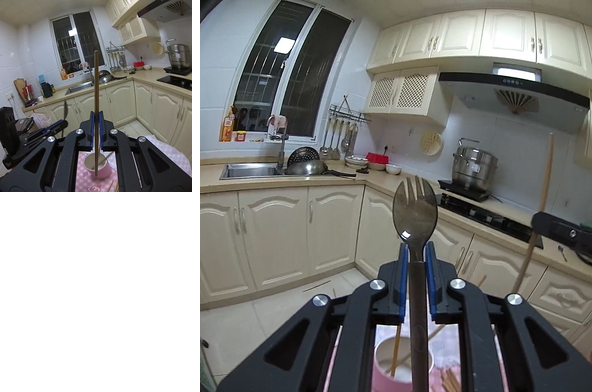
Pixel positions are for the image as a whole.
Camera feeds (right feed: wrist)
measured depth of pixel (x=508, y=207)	103 centimetres.
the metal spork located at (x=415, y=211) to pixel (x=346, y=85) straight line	175 centimetres.
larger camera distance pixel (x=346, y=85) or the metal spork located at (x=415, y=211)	Pixel (x=346, y=85).
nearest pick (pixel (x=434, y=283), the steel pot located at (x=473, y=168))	Pixel (x=434, y=283).
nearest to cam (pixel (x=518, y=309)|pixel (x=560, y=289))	Pixel (x=518, y=309).
